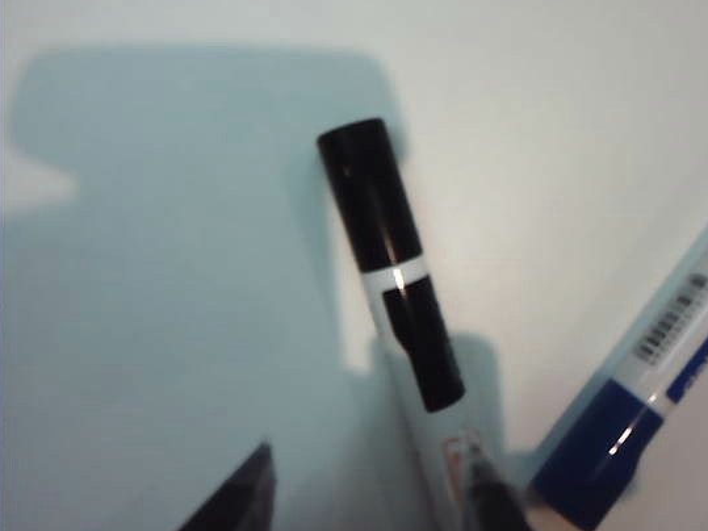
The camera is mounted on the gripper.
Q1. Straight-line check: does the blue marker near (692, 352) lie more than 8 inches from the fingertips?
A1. No.

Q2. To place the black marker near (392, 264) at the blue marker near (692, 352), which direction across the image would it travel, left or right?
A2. Right.

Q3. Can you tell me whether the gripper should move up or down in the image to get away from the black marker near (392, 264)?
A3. Down.

